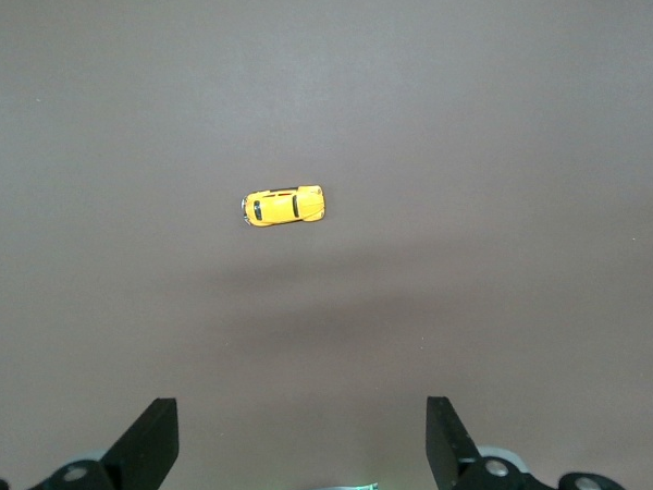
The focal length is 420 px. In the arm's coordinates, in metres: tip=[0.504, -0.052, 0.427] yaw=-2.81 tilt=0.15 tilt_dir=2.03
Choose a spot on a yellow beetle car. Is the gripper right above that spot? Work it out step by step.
Yellow beetle car: pixel (294, 204)
Where the gripper would land: (316, 218)
Error right in the image ≈ -0.028 m
Error up in the image ≈ 0.022 m
Image right, in the arm's axes = (cos(yaw), sin(yaw)) = (cos(-2.81), sin(-2.81)) = (-0.946, -0.326)
Image up, in the arm's axes = (-sin(yaw), cos(yaw)) = (0.326, -0.946)
Move = error right * image right + error up * image up = -0.028 * (-0.946, -0.326) + 0.022 * (0.326, -0.946) = (0.034, -0.012) m
Target = tip + move = (0.504, -0.052) + (0.034, -0.012) = (0.538, -0.064) m
Length of the move = sqrt(0.034^2 + (-0.012)^2) = 0.036 m
Lined up (within 0.02 m)? 0.036 >= 0.02, so no
